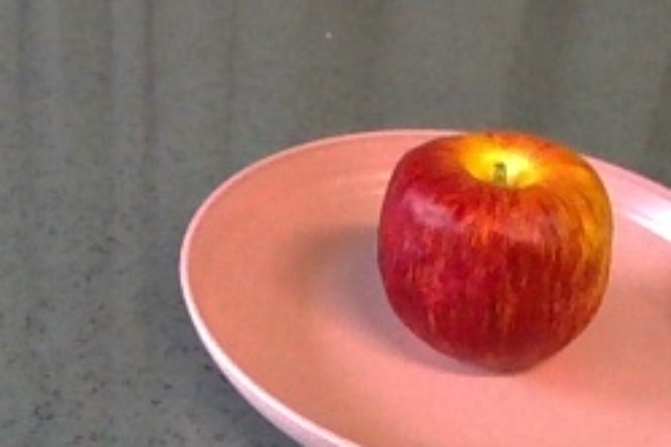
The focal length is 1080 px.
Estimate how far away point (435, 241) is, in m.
0.31
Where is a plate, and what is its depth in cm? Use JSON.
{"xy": [634, 424], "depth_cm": 31.5}
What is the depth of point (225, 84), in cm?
53.8
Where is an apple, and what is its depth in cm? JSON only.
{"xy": [497, 216], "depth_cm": 30.2}
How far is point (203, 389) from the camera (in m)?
0.33
